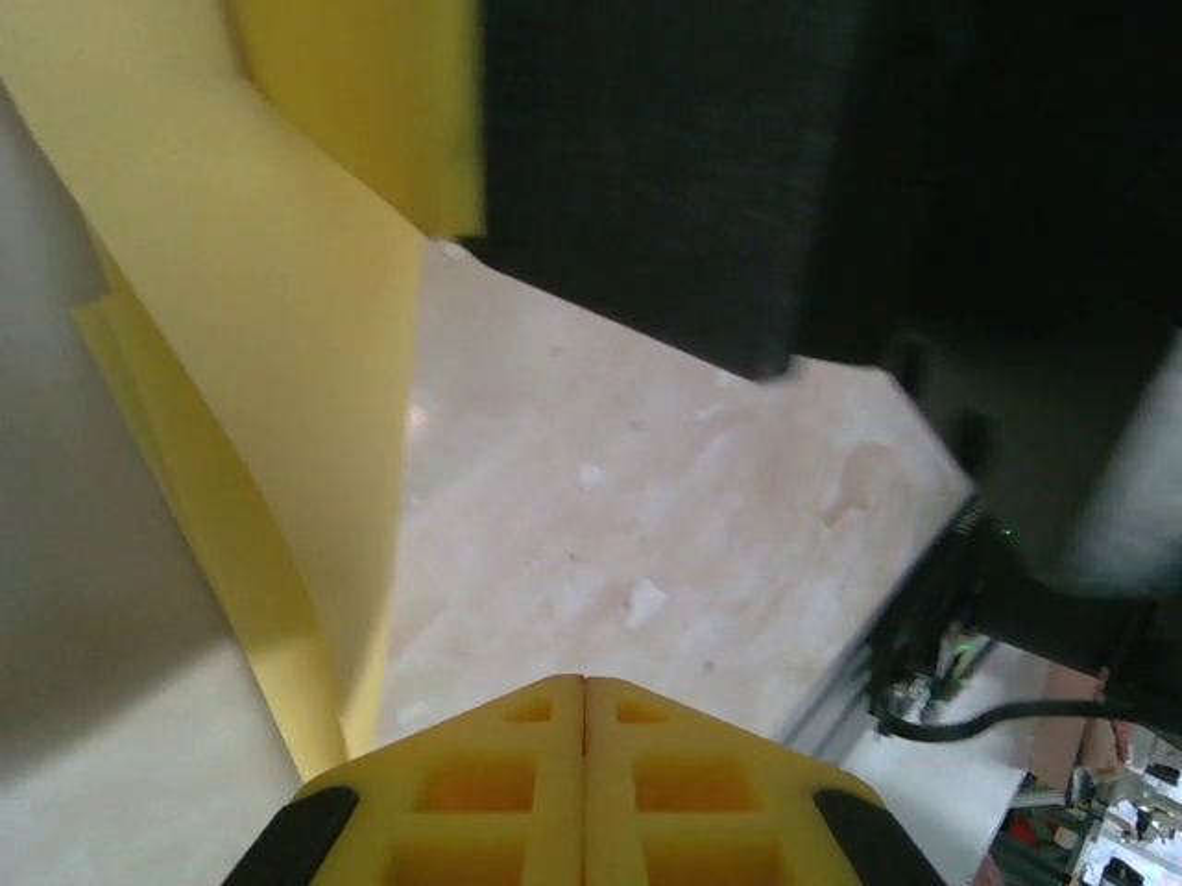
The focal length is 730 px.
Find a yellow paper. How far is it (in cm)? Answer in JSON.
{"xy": [272, 272], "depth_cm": 9.2}
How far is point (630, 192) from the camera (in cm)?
6.5
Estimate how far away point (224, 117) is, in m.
0.083
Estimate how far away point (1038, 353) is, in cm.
6.0
